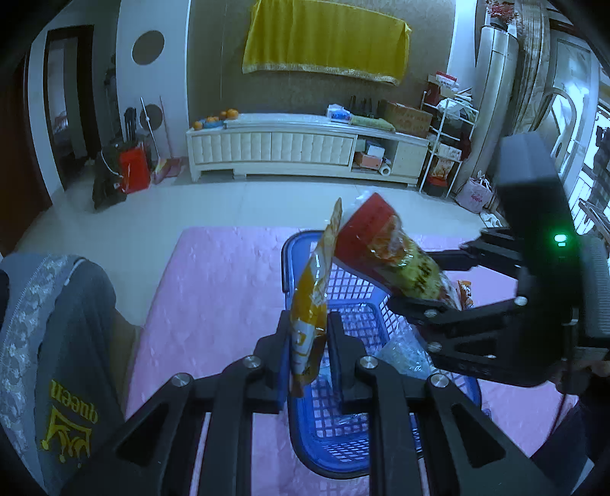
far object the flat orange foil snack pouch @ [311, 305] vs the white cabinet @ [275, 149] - The white cabinet.
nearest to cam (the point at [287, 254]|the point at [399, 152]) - The point at [287, 254].
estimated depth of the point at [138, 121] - 119 centimetres.
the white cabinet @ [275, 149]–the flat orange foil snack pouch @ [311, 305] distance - 141 centimetres.
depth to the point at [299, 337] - 9 centimetres.
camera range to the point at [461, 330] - 11 centimetres.
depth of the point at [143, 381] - 22 centimetres.
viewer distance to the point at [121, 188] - 114 centimetres.
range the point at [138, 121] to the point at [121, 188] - 56 centimetres.
